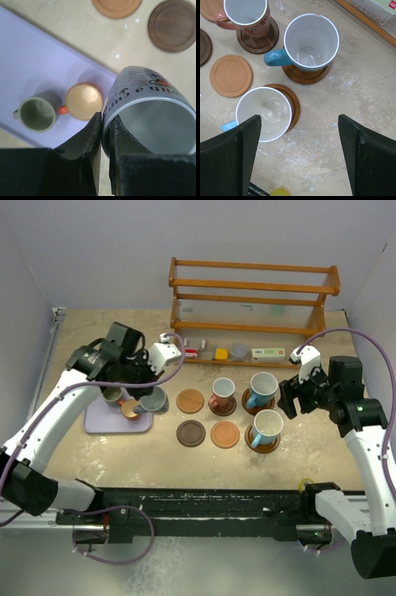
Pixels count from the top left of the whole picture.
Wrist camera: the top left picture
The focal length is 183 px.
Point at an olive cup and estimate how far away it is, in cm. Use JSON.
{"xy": [36, 114], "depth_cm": 35.4}
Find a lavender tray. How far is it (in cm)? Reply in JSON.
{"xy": [7, 60], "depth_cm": 34.8}
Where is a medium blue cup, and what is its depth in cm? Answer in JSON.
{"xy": [152, 116], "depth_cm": 17.7}
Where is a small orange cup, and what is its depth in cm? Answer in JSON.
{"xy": [84, 101], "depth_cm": 30.2}
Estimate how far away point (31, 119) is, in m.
0.336
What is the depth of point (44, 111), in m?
0.363
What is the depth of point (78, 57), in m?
0.339
